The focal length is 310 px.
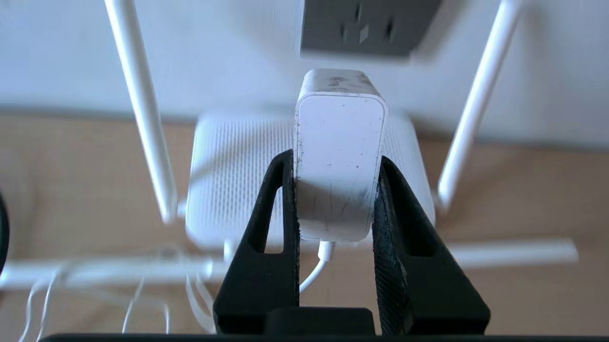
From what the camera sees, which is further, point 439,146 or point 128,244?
point 439,146

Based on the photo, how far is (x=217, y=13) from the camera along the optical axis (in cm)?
23.0

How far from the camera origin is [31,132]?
12.57 inches

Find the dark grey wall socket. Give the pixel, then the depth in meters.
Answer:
[366, 25], 0.223 meters

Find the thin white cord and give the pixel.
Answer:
(316, 273)

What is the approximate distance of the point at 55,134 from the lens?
0.32 metres

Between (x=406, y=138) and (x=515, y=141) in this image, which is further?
(x=515, y=141)

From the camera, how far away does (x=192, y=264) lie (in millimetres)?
264

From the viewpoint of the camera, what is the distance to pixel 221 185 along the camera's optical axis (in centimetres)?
27.3

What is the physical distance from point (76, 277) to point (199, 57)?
0.21 metres

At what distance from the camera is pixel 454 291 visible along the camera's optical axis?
71mm

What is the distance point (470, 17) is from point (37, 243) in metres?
0.40

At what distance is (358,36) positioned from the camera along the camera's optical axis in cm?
23.1

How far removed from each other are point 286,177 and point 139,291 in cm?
21.5

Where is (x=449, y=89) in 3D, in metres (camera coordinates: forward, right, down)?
(0.288, 0.137, -0.081)

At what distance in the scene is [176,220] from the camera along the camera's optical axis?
28.8 centimetres

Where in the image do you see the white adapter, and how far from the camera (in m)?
[338,123], 0.101 m

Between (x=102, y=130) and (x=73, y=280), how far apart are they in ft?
0.50

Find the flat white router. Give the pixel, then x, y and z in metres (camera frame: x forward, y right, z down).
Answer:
(237, 175), at (0.278, -0.059, 0.000)

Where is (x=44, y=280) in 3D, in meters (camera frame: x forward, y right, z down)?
(0.256, -0.214, 0.087)
